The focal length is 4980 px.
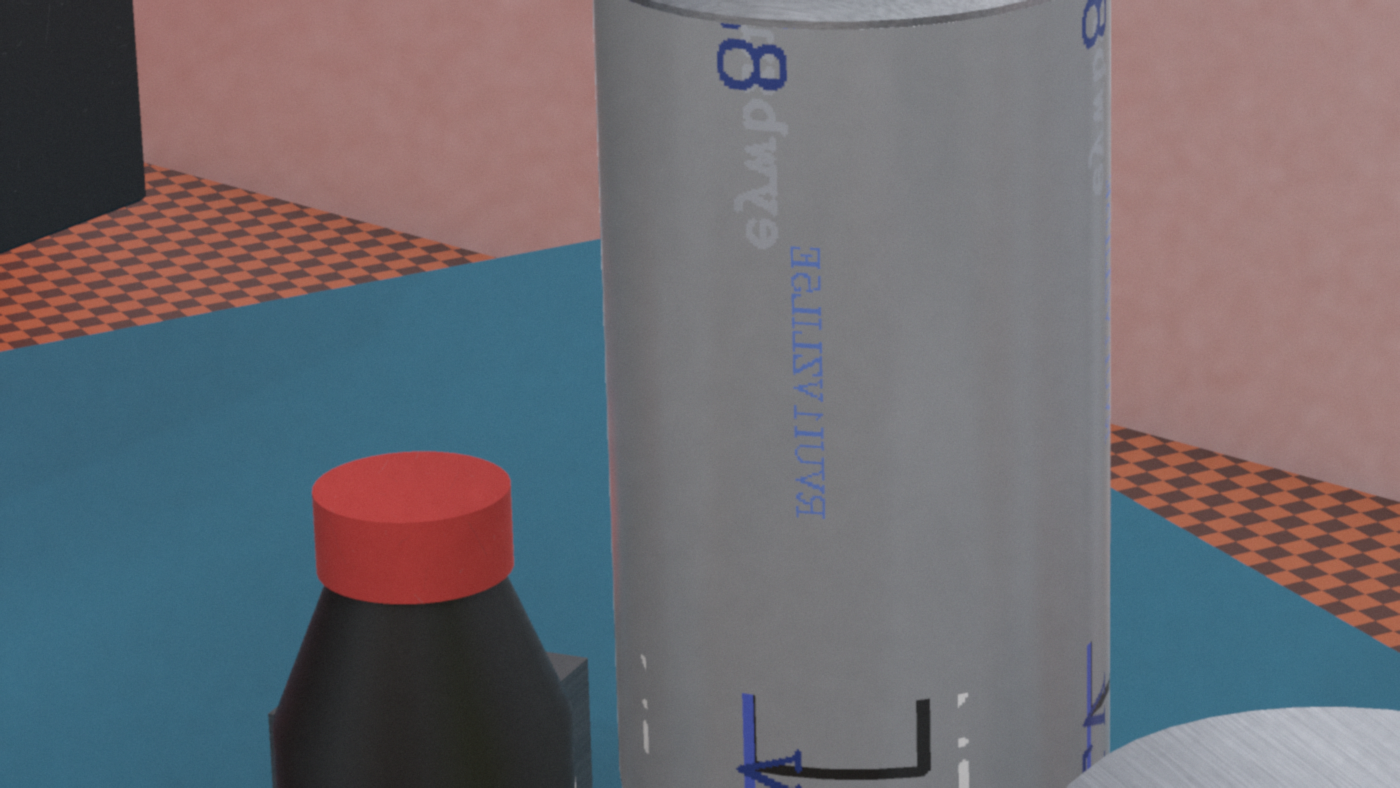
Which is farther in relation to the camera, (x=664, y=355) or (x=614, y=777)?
(x=614, y=777)

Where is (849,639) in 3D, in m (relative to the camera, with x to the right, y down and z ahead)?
(0.019, 0.031, 0.630)

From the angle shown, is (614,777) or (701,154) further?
(614,777)

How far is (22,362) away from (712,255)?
1.920ft

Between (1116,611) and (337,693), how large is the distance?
0.305m

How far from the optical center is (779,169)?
610 millimetres

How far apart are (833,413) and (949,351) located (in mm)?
16

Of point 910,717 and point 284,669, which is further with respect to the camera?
point 284,669

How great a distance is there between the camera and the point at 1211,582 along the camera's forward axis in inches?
40.63

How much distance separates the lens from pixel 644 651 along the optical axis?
2.129ft

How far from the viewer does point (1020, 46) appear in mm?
611

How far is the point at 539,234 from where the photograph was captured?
13.747ft

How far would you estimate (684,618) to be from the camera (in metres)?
0.640

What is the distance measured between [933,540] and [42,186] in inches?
16.04

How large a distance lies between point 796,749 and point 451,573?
117 mm

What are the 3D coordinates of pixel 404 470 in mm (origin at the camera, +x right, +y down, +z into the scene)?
(-45, 12, 758)

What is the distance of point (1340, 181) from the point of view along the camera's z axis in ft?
11.816

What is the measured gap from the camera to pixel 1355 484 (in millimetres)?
3668

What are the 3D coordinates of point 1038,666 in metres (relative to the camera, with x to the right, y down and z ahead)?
(0.044, 0.035, 0.640)

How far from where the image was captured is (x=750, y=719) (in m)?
0.638
